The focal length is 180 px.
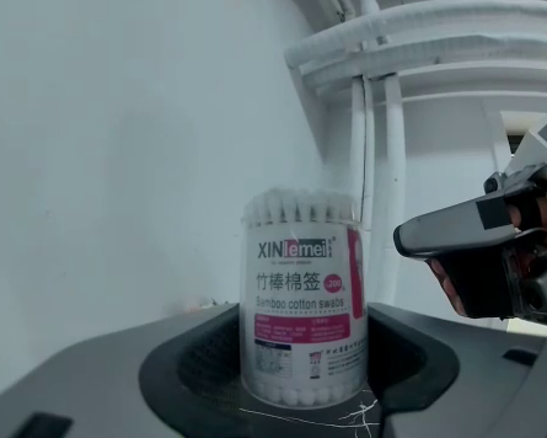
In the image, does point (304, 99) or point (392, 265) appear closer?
point (392, 265)

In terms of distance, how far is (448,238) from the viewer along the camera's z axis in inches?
2.97

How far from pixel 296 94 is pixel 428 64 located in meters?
0.797

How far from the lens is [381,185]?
32.32 inches

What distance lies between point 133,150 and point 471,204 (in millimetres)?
665

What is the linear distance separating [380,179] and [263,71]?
0.810 m

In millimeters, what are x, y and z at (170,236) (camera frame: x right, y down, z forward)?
(-324, 56, 558)

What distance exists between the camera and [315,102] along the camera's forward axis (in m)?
1.171

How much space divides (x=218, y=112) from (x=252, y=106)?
0.198 metres

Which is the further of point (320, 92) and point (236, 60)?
point (320, 92)

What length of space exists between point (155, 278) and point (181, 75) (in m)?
0.662

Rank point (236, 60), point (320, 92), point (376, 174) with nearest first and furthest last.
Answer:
point (236, 60), point (376, 174), point (320, 92)

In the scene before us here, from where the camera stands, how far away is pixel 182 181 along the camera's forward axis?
58.0 cm

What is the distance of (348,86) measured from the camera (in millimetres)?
1075

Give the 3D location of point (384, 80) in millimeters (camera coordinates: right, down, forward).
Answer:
(642, -848, 838)

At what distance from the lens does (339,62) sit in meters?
0.880

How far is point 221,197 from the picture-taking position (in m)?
0.696

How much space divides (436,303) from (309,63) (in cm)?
166.2

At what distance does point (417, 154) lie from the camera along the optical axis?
0.875m

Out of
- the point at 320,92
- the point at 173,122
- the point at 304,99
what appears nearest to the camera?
the point at 173,122

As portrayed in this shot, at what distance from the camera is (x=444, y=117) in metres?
0.766

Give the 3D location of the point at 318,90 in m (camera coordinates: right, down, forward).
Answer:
(0.316, -0.971, 1.197)
